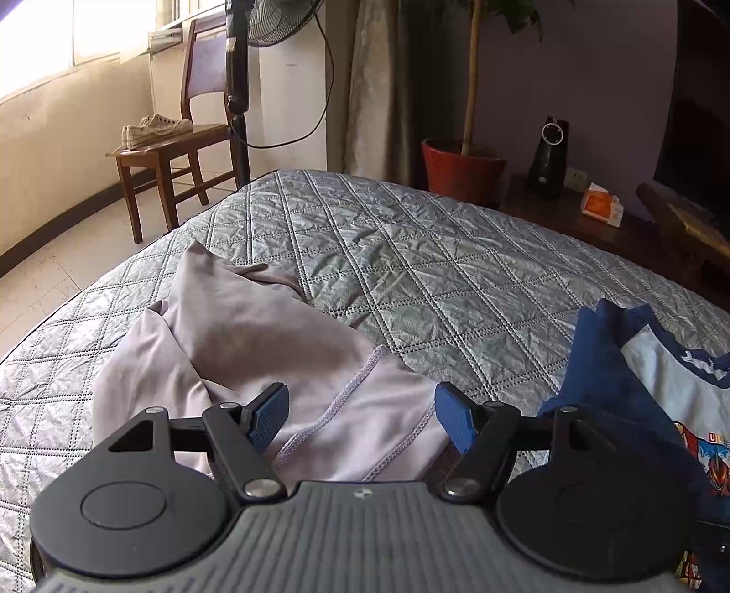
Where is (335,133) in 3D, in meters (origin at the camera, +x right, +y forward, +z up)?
(-0.075, 0.872, 0.503)

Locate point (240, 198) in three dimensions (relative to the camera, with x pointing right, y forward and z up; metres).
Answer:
(-0.167, 0.429, 0.154)

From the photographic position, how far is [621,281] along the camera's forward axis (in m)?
0.30

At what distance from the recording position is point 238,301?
218 mm

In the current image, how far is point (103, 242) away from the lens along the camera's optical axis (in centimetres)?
111.7

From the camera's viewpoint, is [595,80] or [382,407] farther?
[595,80]

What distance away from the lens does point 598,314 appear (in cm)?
24.0

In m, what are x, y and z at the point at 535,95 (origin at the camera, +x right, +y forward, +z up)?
(0.541, 0.800, 0.669)

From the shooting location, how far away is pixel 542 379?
8.15 inches

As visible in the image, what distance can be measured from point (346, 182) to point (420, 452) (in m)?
0.41

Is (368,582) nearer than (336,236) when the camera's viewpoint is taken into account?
Yes

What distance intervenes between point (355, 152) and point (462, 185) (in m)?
0.34

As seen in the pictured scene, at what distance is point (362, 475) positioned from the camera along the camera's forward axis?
0.461 ft

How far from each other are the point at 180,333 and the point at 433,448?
168 mm

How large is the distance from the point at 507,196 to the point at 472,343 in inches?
28.31

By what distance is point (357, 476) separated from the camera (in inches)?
5.52

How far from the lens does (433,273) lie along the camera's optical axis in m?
0.29

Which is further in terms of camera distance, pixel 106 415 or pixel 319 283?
pixel 319 283

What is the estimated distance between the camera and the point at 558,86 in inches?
29.30

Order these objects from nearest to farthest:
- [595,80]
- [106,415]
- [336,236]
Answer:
[106,415]
[336,236]
[595,80]

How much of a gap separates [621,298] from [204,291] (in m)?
0.37

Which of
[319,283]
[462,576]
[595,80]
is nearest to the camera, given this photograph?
[462,576]

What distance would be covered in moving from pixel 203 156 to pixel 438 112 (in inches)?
39.80
